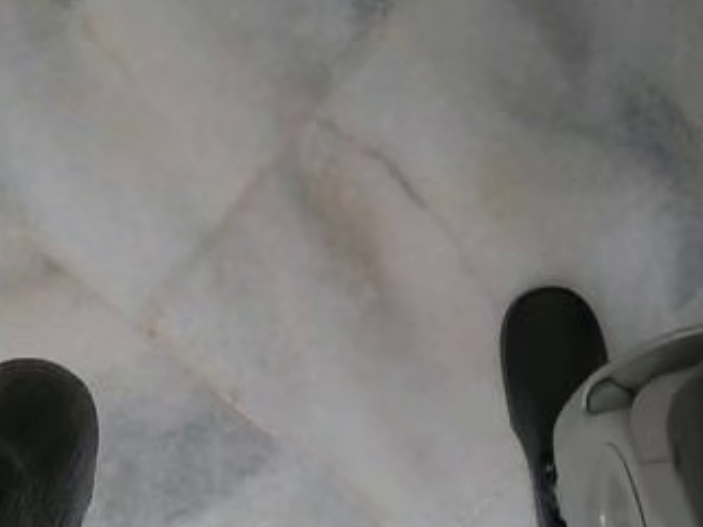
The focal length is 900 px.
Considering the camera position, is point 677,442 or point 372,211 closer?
point 677,442

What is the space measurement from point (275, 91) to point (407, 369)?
0.208 metres

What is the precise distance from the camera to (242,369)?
0.619 meters

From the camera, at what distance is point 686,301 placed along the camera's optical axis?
596mm

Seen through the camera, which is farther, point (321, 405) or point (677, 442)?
point (321, 405)

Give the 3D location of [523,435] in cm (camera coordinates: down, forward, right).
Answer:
(11.4, 58.3, 11.3)

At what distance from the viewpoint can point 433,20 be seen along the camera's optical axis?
0.609 meters

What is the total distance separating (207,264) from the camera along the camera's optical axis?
621 millimetres

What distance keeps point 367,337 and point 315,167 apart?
120 millimetres

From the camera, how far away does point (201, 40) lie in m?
0.620

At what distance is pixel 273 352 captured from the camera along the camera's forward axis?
0.618m

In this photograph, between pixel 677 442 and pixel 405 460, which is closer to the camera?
pixel 677 442

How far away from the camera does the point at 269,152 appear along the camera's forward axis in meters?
0.617

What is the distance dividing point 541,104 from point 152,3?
0.270 m

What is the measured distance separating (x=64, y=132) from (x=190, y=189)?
0.322ft

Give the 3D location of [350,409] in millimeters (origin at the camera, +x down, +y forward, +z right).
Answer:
(101, 613, -1)

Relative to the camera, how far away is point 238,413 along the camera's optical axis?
2.033 feet

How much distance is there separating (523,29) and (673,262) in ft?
0.594

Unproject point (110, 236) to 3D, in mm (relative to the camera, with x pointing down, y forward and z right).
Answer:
(-19, 627, -169)

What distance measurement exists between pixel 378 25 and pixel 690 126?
213 mm

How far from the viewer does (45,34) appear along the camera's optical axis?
632 millimetres
